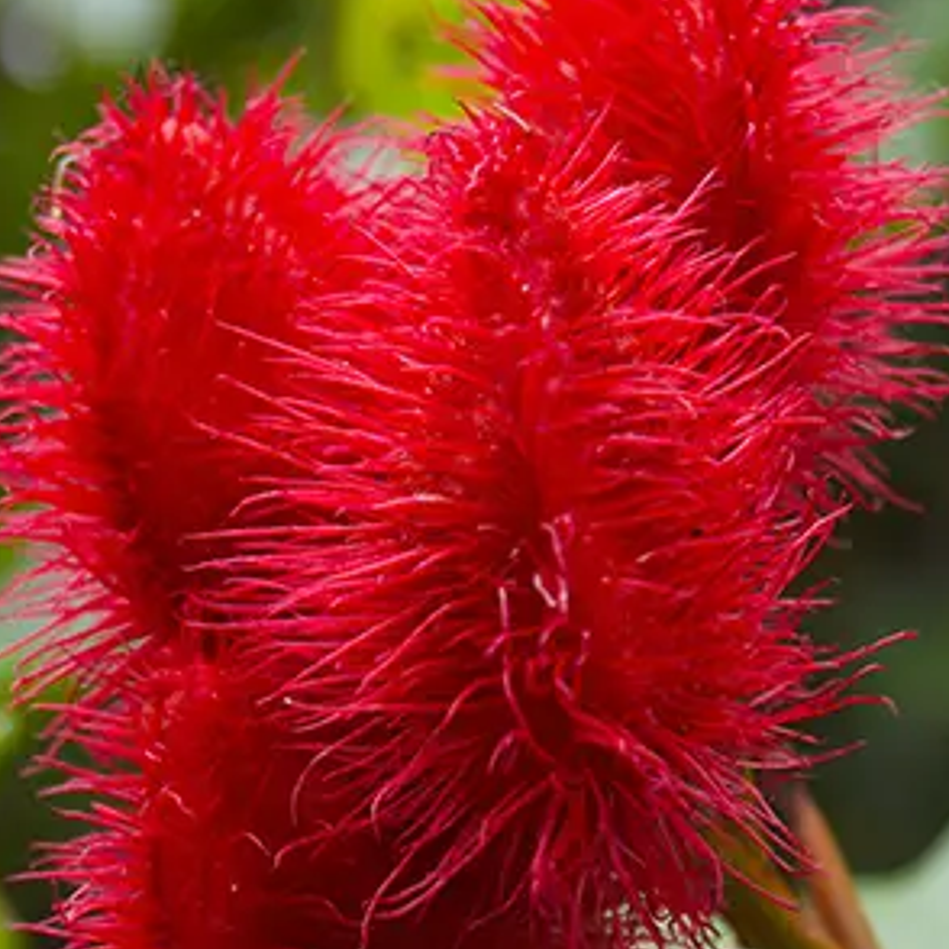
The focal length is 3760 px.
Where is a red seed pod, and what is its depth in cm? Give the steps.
Position in the image: (540, 543)
Opposite edges: (482, 117), (592, 937)
Size in pixels = sqrt((592 - 482)^2 + (937 - 117)^2) = 827 px
Real size: about 4.4 cm
Depth = focal length * real size / size in pixels = 3760 * 4.4 / 827 = 20.0 cm
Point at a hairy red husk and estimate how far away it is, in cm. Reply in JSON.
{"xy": [744, 143], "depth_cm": 21.5}
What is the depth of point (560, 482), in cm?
19.8
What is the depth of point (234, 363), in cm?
21.2
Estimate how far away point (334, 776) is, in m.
0.203
